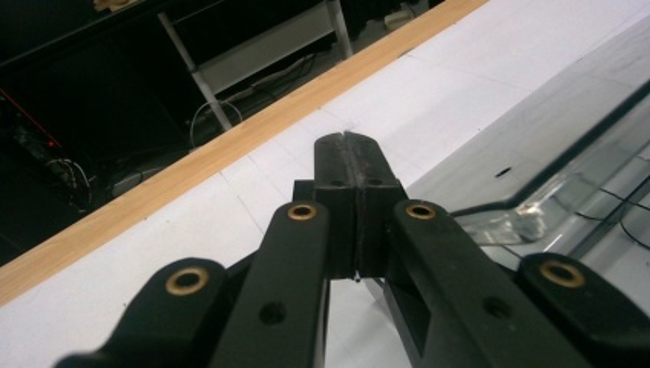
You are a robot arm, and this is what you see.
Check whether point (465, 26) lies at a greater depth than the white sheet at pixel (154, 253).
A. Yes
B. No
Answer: A
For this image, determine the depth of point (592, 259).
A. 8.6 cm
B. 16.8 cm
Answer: B
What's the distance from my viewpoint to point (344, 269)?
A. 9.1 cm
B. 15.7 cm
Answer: A
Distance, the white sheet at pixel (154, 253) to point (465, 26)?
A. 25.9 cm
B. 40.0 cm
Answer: B
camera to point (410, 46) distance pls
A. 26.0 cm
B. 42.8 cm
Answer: B
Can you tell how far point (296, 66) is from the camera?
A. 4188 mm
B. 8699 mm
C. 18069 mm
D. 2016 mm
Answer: D
